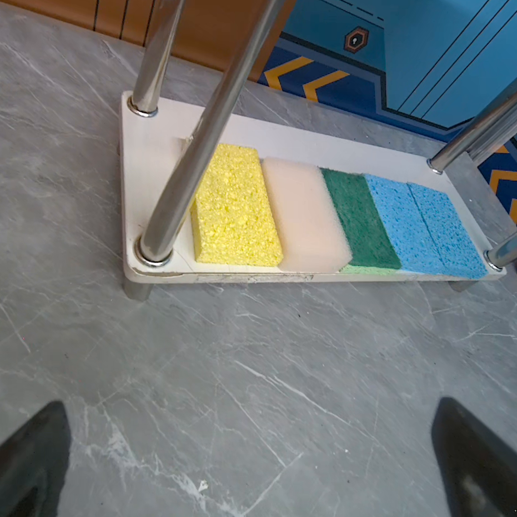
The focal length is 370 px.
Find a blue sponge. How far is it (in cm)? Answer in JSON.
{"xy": [463, 264], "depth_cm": 44.1}
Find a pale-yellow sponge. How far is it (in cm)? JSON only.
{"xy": [234, 231], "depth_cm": 31.2}
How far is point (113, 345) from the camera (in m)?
0.297
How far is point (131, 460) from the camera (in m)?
0.261
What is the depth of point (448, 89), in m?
0.770
